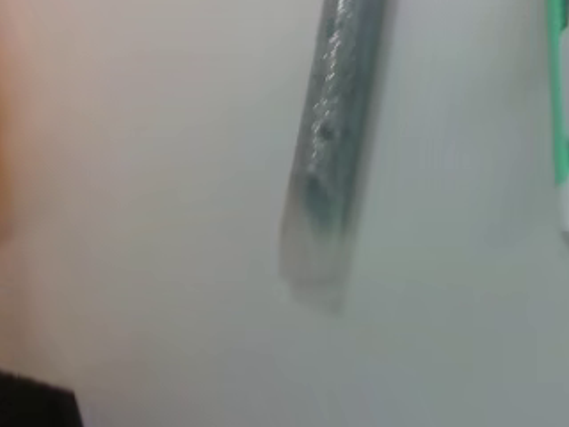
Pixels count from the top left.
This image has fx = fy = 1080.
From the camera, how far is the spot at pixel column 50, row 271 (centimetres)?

30.0 cm

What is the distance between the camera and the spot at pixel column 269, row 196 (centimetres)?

27.3 cm

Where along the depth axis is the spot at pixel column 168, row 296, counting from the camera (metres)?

0.278 m

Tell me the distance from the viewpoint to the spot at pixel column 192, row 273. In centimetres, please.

27.6 cm

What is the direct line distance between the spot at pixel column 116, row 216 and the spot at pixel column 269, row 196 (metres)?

0.047 m

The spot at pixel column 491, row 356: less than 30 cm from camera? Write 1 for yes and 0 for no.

1

